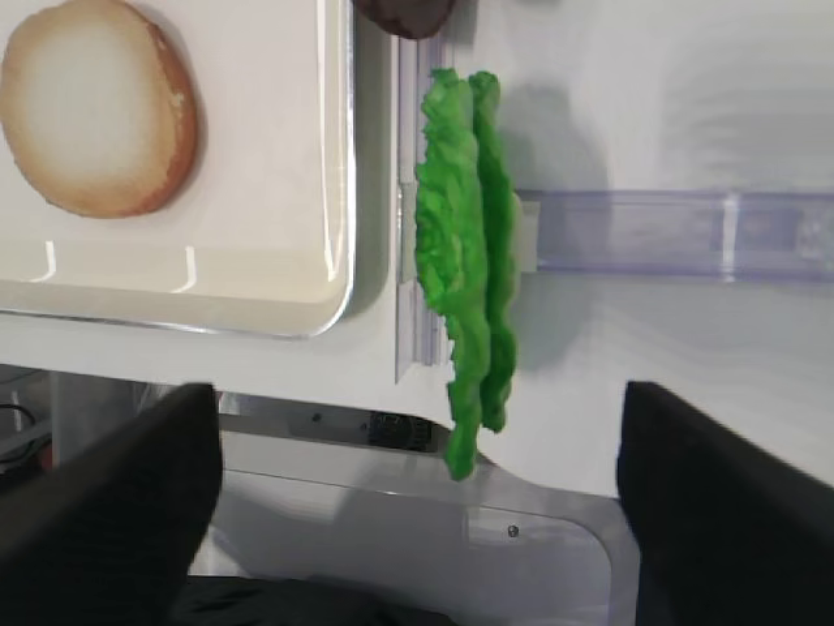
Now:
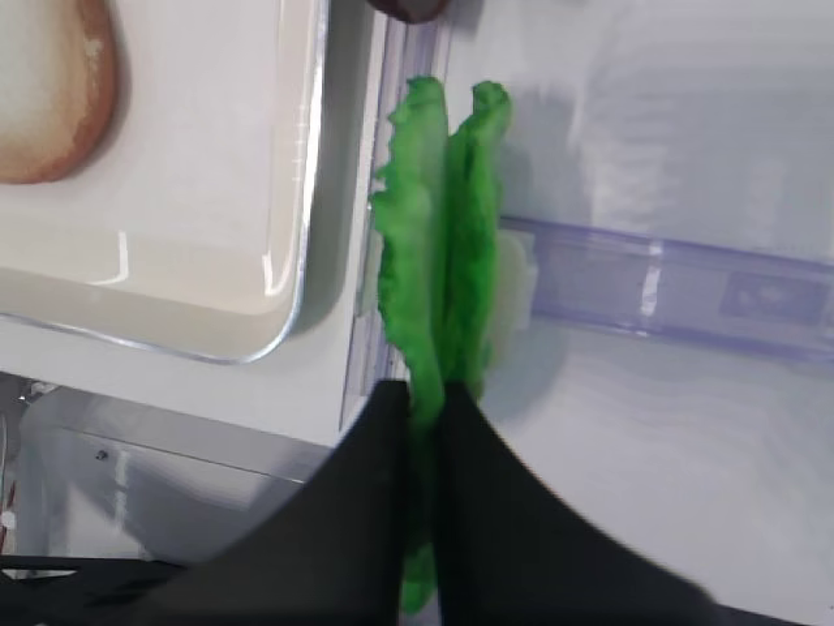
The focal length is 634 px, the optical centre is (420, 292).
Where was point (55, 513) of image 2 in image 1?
hidden
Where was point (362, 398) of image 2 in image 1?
[414, 364]
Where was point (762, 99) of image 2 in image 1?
[718, 63]
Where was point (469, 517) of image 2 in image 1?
on the gripper
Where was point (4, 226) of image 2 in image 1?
[116, 253]
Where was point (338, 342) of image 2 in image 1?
[388, 318]
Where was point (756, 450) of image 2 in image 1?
[765, 371]
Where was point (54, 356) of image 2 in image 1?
[160, 358]
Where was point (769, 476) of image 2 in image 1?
[781, 394]
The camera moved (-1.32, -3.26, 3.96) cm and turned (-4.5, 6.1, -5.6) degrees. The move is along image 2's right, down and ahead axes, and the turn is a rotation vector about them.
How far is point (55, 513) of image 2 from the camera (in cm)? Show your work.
Same point in image 1: hidden, so can't triangulate
Depth ~ 57.9 cm
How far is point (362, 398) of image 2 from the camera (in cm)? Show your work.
Same point in image 1: (414, 364)
Lens distortion: small
Without the rotation = (414, 364) rotated by (4.5, -6.1, 5.6) degrees = (342, 310)
Disparity in y = 310 - 398 = -88 px
Pixels from centre = 310 - 292 = 18 px
Depth = (focal length * move down - pixels from centre * move ahead) / disparity = (634 * (-3.26) - 18 * 3.96) / (-88) = (-2066.84 - 71.28) / (-88) = -2138.12 / (-88) = 24.3 cm
